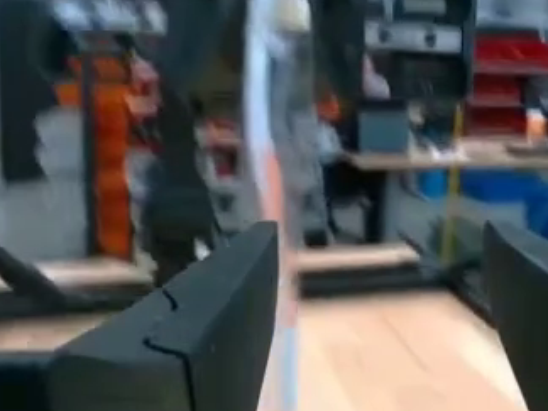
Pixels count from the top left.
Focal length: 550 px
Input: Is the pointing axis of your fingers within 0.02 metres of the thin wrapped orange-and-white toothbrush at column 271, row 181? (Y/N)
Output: N
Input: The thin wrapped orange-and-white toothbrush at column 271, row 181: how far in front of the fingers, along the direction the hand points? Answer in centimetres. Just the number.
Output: 7.0
